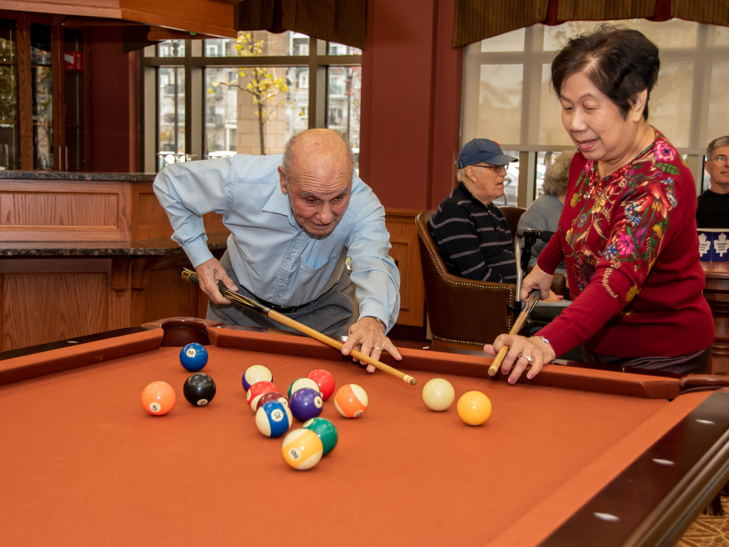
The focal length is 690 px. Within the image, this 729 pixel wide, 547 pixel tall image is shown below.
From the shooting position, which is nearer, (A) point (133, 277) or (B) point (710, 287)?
(B) point (710, 287)

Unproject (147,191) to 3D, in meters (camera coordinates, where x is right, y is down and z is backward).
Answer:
(-1.11, -0.42, -3.58)

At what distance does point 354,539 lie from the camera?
0.82 metres

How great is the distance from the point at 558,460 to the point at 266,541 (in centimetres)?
50

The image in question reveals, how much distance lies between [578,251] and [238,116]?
4.96 metres

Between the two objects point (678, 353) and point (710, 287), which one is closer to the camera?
point (678, 353)

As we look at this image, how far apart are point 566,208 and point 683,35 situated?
3.29m

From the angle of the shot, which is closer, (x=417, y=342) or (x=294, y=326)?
(x=294, y=326)

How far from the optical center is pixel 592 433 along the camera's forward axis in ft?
3.93

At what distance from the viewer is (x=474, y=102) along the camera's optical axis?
4986 mm

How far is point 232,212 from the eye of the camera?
2.27 metres

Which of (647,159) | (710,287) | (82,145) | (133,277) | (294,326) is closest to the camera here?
(647,159)

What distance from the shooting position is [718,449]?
3.38 ft

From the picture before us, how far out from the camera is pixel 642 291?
5.30 feet

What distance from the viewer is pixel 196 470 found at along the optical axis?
101 cm

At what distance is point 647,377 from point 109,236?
9.25 feet

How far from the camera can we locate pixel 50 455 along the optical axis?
1075 millimetres

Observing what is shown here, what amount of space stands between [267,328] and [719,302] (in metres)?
2.01

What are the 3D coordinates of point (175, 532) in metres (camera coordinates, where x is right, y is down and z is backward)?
(-0.22, 0.31, -0.82)

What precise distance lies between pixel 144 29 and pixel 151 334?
4719 millimetres

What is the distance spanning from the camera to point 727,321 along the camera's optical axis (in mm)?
3037

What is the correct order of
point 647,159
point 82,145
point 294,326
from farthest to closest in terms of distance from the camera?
point 82,145 > point 294,326 > point 647,159

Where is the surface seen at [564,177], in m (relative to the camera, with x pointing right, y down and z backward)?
(1.02, -0.49, -3.54)
